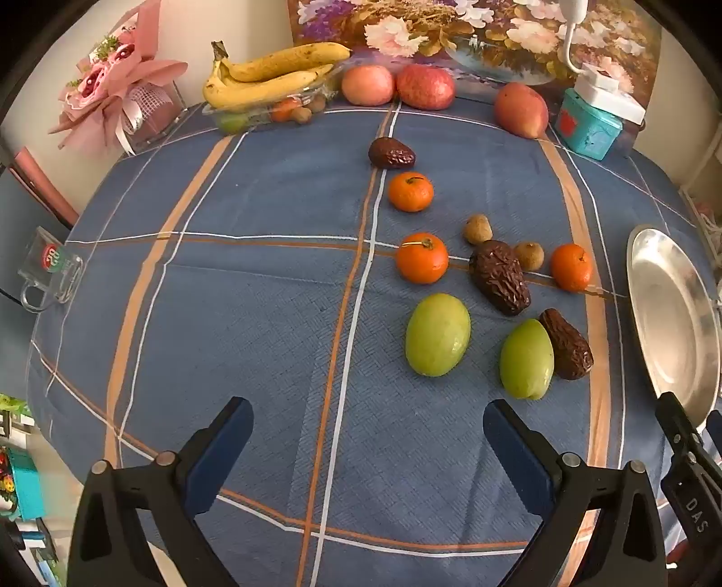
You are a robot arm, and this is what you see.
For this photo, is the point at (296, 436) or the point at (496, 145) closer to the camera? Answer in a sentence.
The point at (296, 436) is in front.
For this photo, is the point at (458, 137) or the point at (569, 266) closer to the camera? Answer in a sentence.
The point at (569, 266) is in front.
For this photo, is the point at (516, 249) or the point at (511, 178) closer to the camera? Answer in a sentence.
The point at (516, 249) is in front.
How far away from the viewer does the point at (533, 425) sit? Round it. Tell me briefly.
Looks like 15 centimeters.
